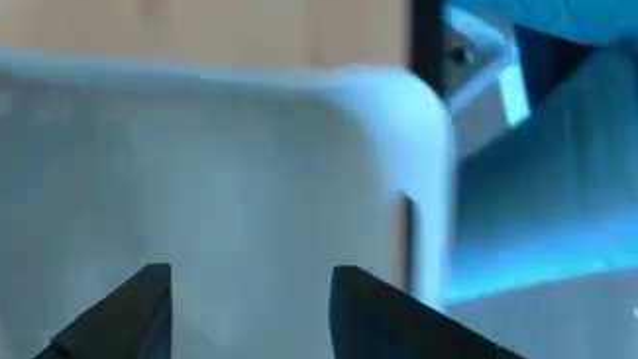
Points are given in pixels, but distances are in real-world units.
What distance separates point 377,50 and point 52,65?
147 millimetres

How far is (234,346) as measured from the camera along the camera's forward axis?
0.905ft

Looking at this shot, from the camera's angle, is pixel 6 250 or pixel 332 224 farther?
pixel 332 224

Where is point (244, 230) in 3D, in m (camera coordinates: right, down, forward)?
(-0.033, 0.022, 0.276)

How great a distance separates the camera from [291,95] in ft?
0.93

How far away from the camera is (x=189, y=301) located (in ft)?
0.87

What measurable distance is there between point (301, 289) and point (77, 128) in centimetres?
12.2

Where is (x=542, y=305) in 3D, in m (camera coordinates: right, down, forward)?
(0.337, 0.194, 1.051)

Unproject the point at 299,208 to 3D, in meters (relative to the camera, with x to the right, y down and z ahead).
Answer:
(-0.010, 0.013, 0.289)

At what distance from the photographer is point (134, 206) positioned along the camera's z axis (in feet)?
0.83

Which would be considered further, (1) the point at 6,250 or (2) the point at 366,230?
(2) the point at 366,230

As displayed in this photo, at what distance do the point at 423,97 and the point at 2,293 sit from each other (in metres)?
0.20

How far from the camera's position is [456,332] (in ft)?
0.27

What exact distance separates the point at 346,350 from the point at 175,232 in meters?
0.17

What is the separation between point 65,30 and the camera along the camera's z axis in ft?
0.78

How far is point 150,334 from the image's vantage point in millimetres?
76

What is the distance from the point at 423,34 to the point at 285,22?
7.2 centimetres

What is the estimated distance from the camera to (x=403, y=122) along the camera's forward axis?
305 mm

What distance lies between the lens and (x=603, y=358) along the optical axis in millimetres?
1111

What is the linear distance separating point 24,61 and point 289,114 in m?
0.11
